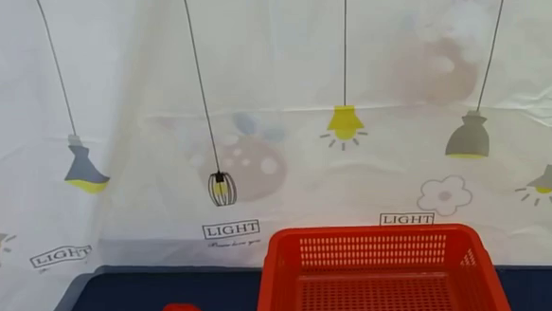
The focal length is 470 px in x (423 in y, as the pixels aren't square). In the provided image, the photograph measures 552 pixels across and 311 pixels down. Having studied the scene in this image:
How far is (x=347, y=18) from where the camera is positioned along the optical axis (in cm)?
58.5

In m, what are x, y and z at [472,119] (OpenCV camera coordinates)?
(0.283, -0.059, 0.660)

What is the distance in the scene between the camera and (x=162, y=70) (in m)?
0.642

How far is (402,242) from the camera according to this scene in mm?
794

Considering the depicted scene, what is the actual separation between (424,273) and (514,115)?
0.338 m

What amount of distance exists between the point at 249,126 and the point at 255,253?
27.1 centimetres

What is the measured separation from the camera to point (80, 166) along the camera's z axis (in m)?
0.699

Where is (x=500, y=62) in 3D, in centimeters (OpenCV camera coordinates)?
(29.1, -13.5, 59.5)

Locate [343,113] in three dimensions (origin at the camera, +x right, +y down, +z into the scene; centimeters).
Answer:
(9.6, -6.5, 66.7)

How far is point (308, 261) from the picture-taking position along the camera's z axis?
819 millimetres

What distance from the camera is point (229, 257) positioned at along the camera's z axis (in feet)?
2.728

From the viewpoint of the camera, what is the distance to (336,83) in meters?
0.637

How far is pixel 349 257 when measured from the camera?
80.9 cm

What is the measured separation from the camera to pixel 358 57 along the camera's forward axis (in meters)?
0.615
